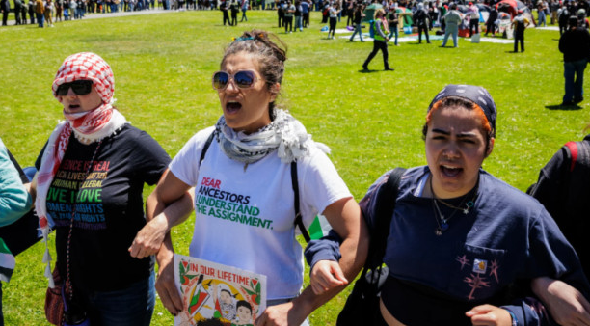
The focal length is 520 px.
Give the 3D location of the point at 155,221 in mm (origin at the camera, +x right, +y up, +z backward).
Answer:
(-688, -287, -2548)

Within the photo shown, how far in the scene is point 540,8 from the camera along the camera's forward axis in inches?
1458

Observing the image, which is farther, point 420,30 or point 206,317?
point 420,30

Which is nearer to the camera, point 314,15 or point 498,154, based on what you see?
point 498,154

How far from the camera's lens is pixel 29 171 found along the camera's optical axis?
348 centimetres

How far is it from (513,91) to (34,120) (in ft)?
40.3

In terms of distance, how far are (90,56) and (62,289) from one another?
1347mm

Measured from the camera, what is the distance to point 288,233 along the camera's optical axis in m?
2.42

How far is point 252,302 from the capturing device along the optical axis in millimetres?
2293

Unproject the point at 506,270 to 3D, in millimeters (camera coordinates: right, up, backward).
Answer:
(828, -420, -2065)

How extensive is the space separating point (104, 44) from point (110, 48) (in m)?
1.60

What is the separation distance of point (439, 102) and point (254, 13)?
143ft

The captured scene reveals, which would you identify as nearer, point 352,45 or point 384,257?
point 384,257

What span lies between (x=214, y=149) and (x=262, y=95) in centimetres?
37

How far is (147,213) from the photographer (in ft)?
8.81

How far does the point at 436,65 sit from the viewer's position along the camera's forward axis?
1879 centimetres

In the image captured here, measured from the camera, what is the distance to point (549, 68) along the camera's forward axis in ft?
59.5

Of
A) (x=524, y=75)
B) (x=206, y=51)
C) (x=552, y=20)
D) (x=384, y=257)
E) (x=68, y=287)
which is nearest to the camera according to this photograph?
(x=384, y=257)

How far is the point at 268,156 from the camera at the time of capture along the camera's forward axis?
2404 mm

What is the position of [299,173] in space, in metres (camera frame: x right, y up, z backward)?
(0.02, -0.05, -2.35)

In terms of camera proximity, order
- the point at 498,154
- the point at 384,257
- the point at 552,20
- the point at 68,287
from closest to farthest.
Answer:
the point at 384,257 < the point at 68,287 < the point at 498,154 < the point at 552,20

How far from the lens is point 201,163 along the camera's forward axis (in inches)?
101

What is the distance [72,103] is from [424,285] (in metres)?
2.10
